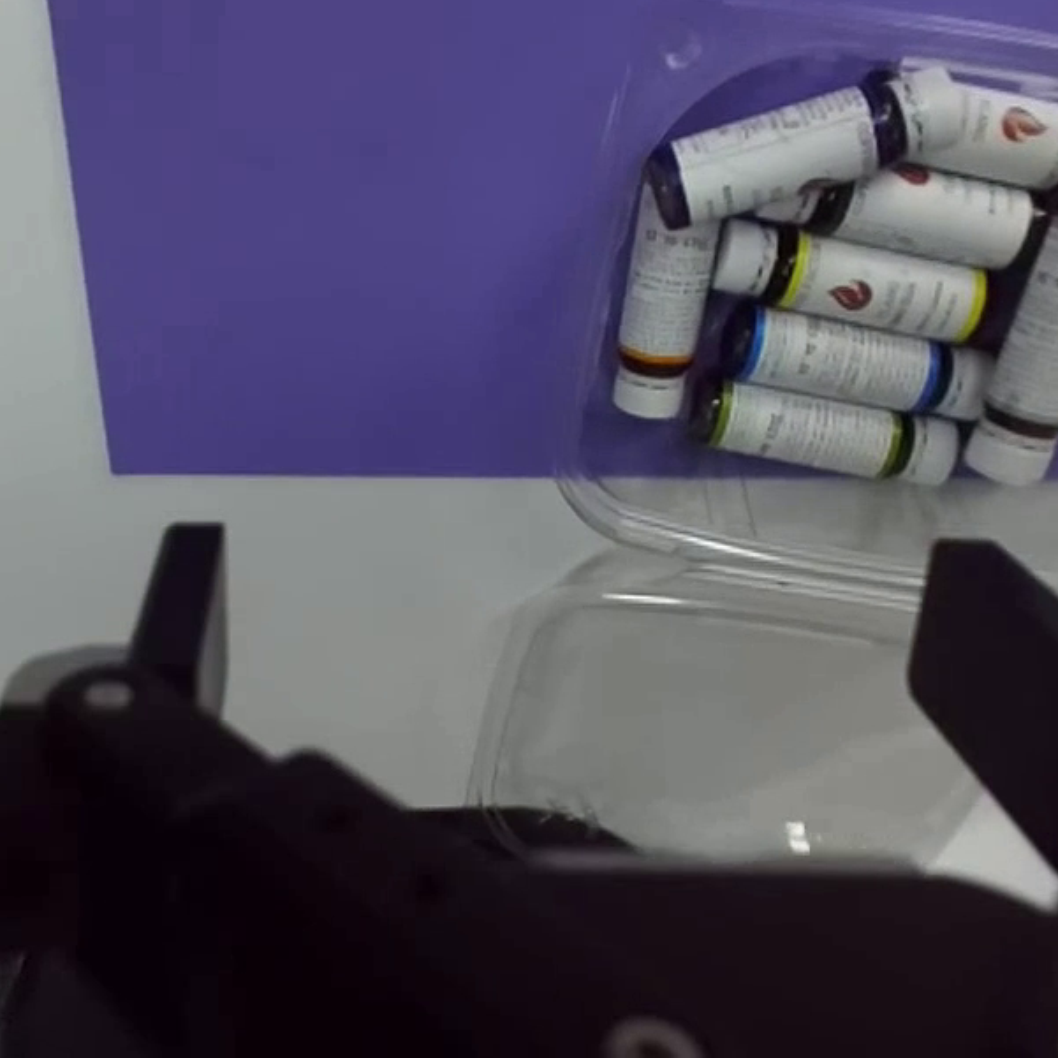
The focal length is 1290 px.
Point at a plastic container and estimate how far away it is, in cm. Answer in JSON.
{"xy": [703, 720], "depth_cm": 47.0}
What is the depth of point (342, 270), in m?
0.413
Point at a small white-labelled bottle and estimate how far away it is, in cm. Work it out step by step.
Pixel: (828, 435)
Endpoints: (695, 410), (956, 458)
Span in pixels = √((956 - 695)² + (458 - 410)²) = 265 px
Actual span ≈ 8.0 cm
Depth = focal length · actual span / span in pixels = 1290 · 8.0 / 265 = 38.9 cm
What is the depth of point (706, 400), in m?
0.399
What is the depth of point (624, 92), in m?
0.382
